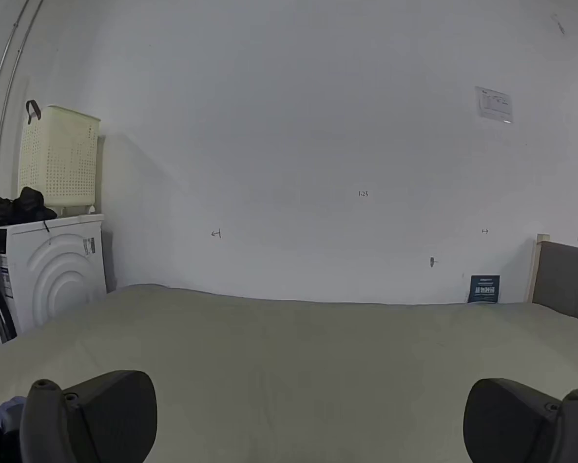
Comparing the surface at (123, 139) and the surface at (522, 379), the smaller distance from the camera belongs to the surface at (522, 379).
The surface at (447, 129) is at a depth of 106.0 centimetres.
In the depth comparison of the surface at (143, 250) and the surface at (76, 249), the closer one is the surface at (76, 249).
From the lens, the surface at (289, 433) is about 39.7 centimetres away.
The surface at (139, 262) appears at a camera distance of 128.7 centimetres.
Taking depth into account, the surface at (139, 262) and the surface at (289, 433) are 119.0 centimetres apart.
